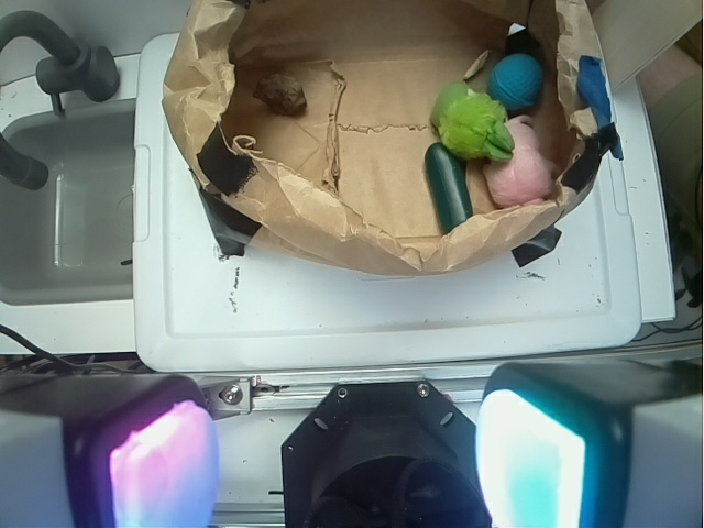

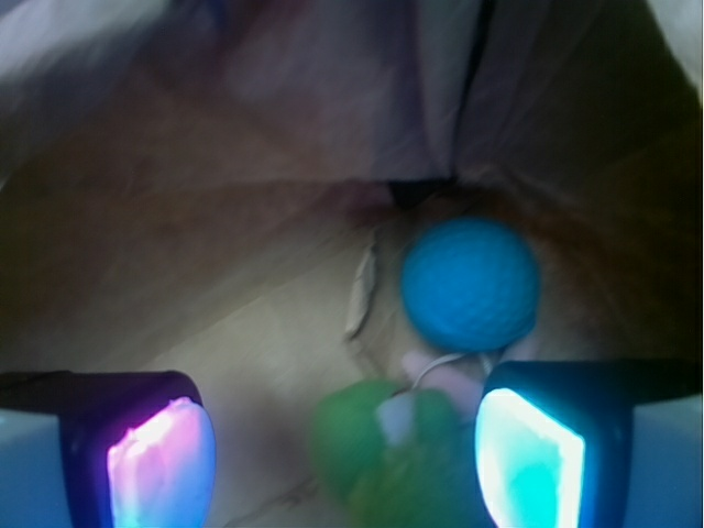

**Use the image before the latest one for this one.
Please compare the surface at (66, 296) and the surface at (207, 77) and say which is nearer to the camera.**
The surface at (207, 77)

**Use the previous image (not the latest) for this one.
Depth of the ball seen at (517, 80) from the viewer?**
0.258m

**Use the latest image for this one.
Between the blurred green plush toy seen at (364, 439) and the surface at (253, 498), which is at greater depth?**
The surface at (253, 498)

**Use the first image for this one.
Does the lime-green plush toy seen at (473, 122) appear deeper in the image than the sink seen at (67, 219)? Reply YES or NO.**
NO

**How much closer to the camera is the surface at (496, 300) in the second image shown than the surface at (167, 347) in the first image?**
0.188m

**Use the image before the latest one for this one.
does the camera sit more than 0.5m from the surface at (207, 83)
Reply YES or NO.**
NO

